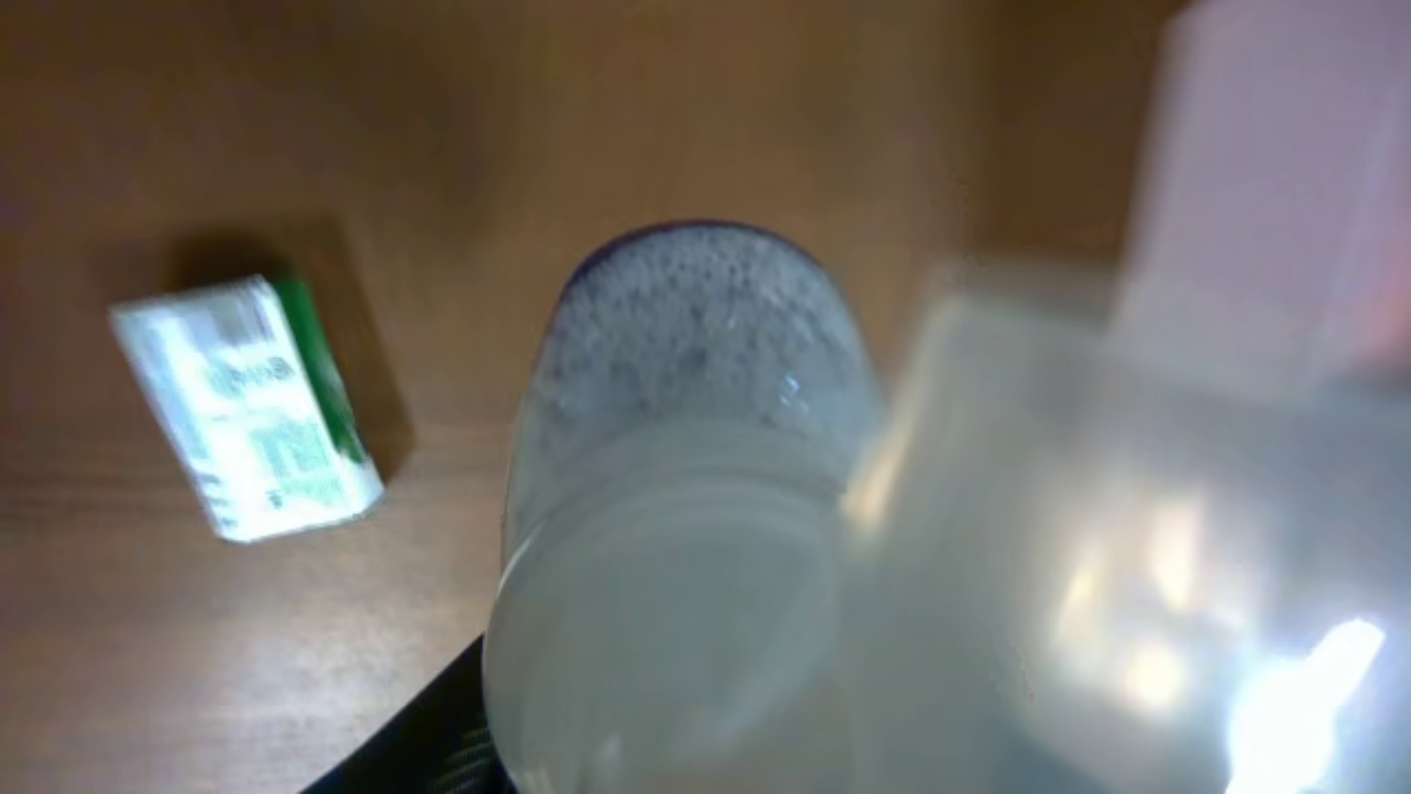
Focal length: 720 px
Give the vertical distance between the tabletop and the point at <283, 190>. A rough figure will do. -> 0 centimeters
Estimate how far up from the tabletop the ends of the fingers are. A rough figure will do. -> 18 centimeters
